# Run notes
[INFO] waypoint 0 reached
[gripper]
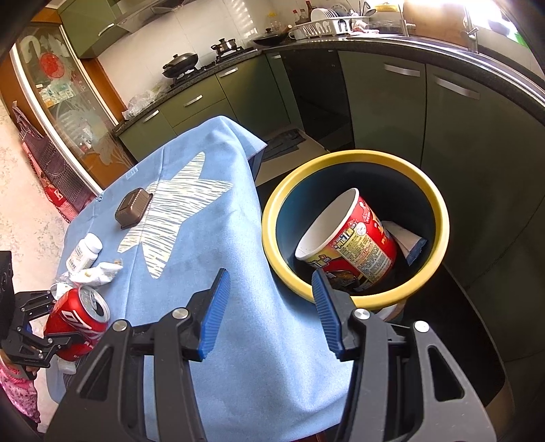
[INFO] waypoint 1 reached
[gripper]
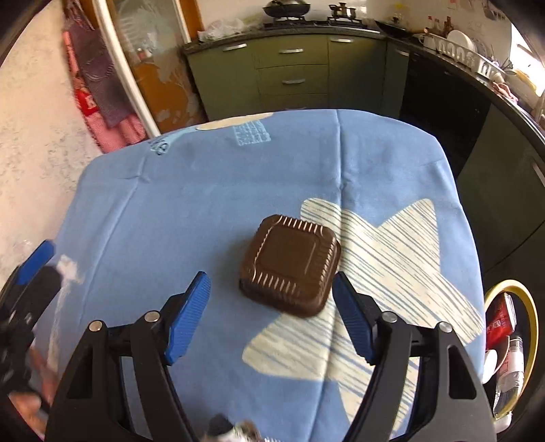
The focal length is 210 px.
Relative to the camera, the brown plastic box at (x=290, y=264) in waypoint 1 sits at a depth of 0.14 m.
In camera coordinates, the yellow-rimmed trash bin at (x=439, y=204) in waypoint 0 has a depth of 0.18 m.
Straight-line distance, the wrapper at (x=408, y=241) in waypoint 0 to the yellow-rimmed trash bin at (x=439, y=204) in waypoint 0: 0.07 m.
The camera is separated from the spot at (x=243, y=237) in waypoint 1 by 0.18 m.
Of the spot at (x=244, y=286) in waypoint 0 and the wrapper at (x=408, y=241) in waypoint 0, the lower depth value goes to the spot at (x=244, y=286) in waypoint 0.
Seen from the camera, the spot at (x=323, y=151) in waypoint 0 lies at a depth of 1.37 m.
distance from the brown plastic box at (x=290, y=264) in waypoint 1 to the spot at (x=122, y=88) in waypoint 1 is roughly 0.98 m
